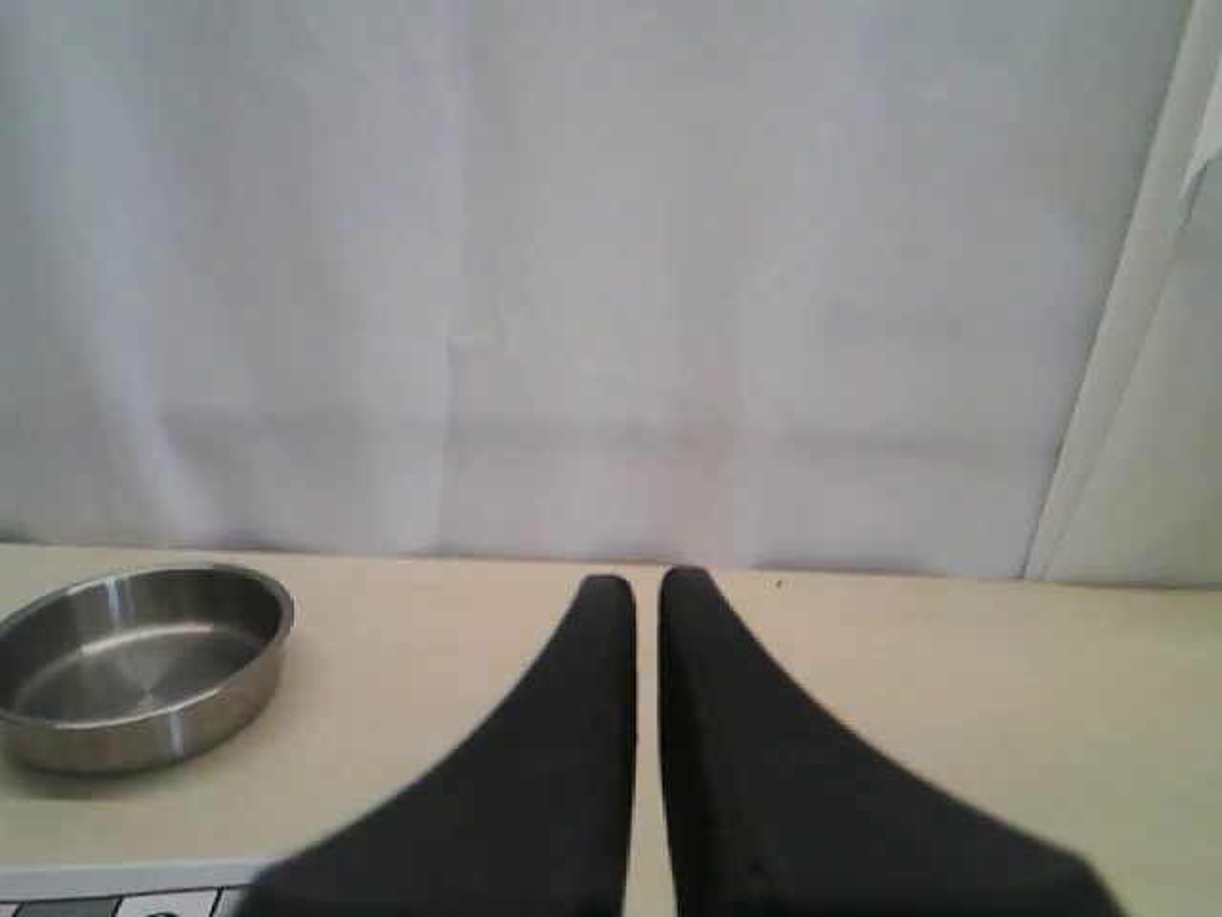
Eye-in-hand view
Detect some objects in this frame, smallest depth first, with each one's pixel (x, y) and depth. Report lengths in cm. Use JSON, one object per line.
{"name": "silver metal bowl", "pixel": [155, 665], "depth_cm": 62.1}
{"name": "white curtain", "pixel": [730, 281], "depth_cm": 68.9}

